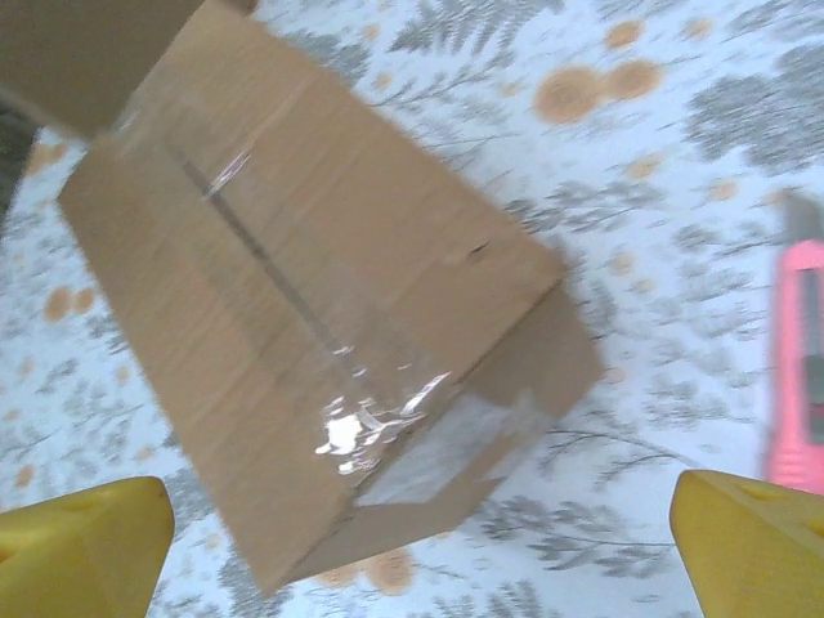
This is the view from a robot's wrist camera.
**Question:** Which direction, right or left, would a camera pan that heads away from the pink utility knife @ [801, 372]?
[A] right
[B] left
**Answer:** B

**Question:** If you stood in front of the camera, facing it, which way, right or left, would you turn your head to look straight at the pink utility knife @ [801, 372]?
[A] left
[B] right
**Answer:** A

